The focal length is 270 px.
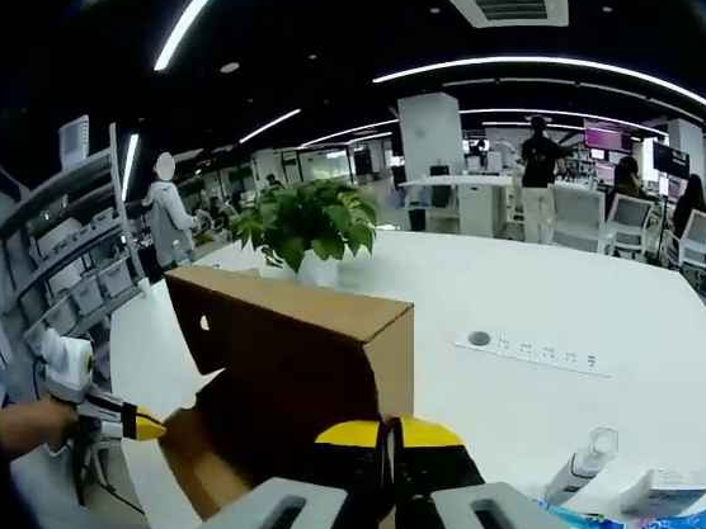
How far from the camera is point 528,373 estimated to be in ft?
1.043

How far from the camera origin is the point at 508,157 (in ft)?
14.777

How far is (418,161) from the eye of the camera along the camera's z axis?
517.0 cm

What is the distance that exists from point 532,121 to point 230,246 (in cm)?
294.2

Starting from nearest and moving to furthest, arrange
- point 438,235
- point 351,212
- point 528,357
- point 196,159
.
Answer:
point 528,357
point 351,212
point 438,235
point 196,159

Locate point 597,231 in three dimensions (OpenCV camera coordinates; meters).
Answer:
(1.710, -0.298, 1.312)

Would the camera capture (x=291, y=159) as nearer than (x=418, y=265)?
No

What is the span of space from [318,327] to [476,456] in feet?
0.921

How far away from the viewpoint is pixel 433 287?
0.631m

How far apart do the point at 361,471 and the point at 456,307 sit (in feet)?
1.703

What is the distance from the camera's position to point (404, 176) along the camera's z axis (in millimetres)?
5394

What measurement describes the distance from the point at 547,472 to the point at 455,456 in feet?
0.884

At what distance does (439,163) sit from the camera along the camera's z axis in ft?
16.397

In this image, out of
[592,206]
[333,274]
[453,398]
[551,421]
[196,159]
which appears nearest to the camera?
[551,421]

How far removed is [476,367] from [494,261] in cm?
44.2

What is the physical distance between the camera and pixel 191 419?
275 millimetres

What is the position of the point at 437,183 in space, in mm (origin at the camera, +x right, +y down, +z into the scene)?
(1044, -1056, 3191)

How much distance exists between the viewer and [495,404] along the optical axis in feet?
0.949

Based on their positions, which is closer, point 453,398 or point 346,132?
point 453,398

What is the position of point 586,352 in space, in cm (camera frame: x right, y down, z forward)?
(39.3, 14.1, 30.9)

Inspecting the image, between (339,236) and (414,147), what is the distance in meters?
5.210

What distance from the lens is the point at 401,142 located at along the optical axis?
5312 millimetres

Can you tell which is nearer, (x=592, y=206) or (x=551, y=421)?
(x=551, y=421)
